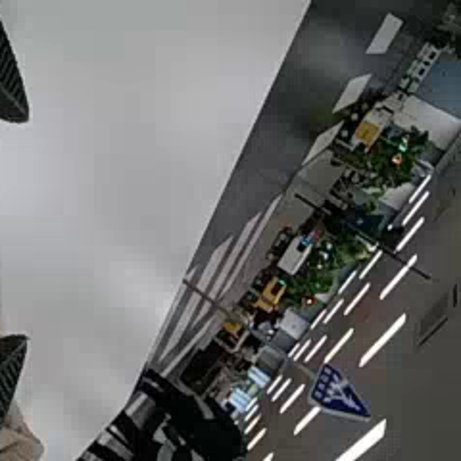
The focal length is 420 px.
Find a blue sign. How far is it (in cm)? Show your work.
Position in the image: (339, 394)
Edge pixels: (317, 377), (359, 419)
Apparent size = √((359 − 317)² + (419 − 377)²) = 59 px
Actual size ≈ 43.9 cm
Depth = focal length × actual size / apparent size = 420 × 43.9 / 59 = 312.5 cm
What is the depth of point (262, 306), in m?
7.778
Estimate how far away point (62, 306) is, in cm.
39.2
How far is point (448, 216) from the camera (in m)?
6.738
